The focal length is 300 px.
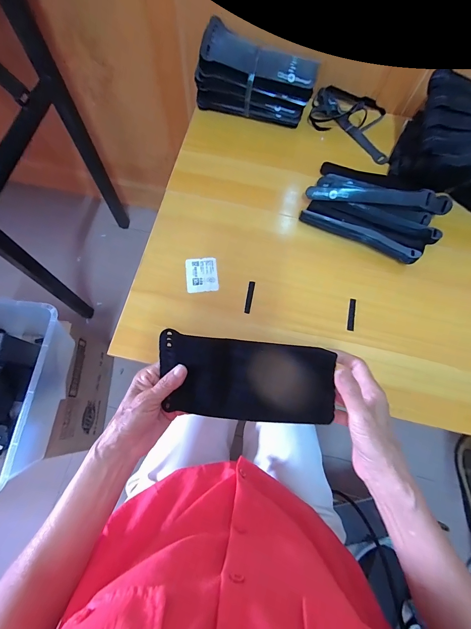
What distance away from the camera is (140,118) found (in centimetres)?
80.2

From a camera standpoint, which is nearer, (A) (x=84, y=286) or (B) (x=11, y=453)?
(B) (x=11, y=453)

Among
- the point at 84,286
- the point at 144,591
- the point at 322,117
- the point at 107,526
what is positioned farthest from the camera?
the point at 84,286

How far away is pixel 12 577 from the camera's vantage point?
0.905 feet

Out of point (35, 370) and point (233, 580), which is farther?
point (35, 370)

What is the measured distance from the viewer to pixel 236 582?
0.772ft

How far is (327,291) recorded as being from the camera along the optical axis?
0.482m

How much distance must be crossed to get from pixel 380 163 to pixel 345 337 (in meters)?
0.361

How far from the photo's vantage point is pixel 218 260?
0.493m

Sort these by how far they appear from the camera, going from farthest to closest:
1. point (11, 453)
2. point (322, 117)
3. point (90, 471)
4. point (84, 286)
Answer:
1. point (84, 286)
2. point (322, 117)
3. point (11, 453)
4. point (90, 471)

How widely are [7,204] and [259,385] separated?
33.31 inches

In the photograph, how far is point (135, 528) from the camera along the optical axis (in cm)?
35.1

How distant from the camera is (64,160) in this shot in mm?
1045

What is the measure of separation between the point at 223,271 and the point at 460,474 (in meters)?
0.903

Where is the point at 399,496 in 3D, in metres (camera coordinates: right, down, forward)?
(0.148, 0.165, 0.271)

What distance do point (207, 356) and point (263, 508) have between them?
0.201 metres

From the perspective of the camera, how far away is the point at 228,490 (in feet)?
1.262

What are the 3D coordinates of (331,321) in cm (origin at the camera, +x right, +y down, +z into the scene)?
(14.9, 1.1, 46.4)

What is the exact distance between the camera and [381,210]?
1.681 ft

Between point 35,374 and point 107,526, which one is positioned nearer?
point 107,526

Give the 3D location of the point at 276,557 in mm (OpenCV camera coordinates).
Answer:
(38, 227, 280)

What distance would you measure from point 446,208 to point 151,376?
0.530 metres

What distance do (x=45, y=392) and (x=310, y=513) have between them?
1.525ft
